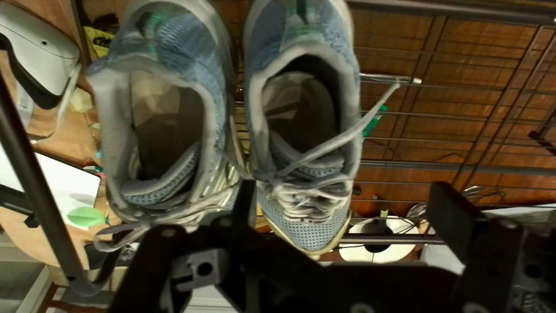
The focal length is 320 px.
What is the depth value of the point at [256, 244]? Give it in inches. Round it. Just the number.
4
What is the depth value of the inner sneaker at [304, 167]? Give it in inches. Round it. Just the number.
8
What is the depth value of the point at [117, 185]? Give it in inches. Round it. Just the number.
8
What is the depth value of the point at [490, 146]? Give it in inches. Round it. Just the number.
29
